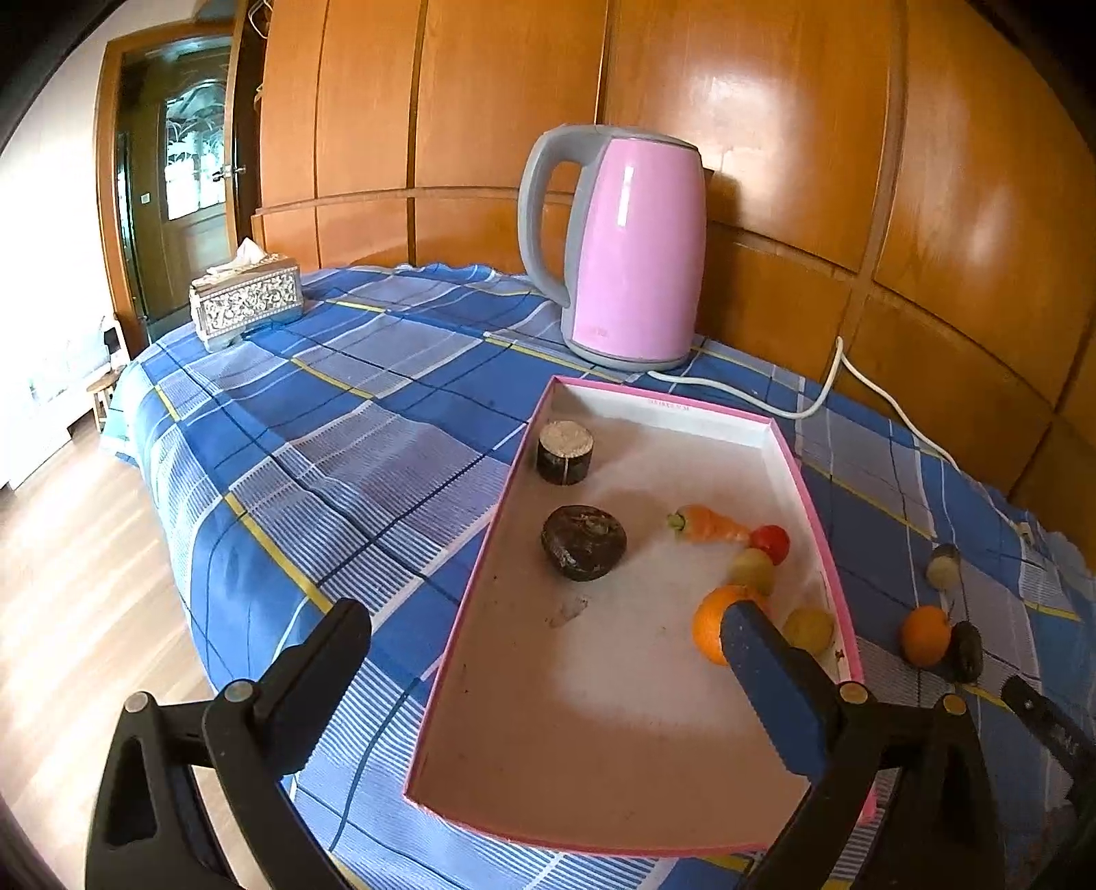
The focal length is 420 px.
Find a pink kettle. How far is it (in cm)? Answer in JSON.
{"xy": [638, 254], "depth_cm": 33.8}
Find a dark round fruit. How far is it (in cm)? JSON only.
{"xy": [584, 543], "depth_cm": 20.4}
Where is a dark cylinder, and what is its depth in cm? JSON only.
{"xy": [566, 454], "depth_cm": 25.5}
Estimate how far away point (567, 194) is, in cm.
51.8
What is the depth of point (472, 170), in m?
0.562
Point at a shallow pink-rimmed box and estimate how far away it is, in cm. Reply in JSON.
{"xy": [481, 572], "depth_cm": 18.6}
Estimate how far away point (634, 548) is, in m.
0.233
